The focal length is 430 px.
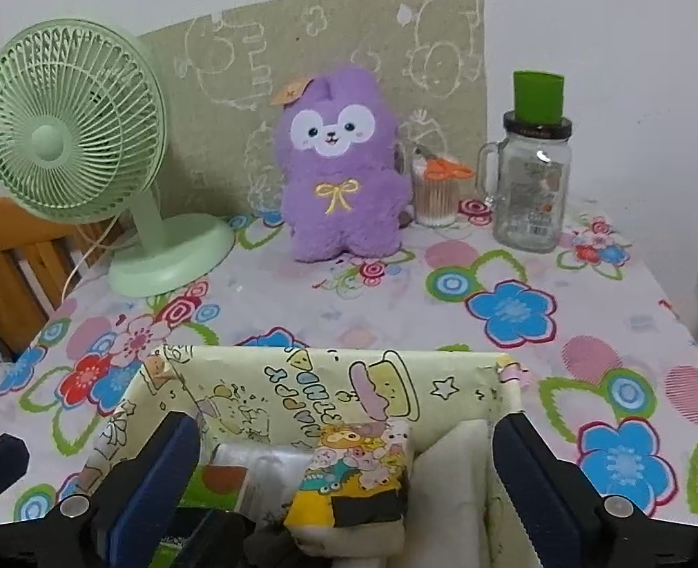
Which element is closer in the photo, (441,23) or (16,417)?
(16,417)

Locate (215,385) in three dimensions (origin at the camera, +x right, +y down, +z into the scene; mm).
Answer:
(-76, 57, 227)

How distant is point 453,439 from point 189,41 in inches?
21.07

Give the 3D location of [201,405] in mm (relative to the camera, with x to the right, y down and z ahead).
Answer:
(-91, 74, 244)

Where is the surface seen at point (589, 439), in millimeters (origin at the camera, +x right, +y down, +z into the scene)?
(167, 105, 246)

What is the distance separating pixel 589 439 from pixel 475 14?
46.3cm

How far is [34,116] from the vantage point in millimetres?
285

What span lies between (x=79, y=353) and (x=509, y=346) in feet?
1.401

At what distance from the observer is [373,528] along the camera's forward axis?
0.155 m

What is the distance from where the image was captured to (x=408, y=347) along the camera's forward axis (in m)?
0.347

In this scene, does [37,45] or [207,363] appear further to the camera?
[37,45]

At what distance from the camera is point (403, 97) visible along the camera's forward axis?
1.616ft

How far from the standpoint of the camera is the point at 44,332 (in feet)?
1.390

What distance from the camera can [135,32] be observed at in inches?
17.50

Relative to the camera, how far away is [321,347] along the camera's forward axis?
35.8 cm

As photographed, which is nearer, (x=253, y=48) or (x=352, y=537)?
(x=352, y=537)

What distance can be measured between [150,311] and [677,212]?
30.10 inches

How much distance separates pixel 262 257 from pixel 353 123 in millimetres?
186

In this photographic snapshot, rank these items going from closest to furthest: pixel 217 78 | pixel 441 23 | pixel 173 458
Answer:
pixel 173 458 → pixel 441 23 → pixel 217 78

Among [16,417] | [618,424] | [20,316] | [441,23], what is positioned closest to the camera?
[618,424]

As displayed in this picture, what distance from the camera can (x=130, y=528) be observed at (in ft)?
0.220

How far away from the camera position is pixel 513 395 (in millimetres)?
174

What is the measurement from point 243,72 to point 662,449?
0.584 metres
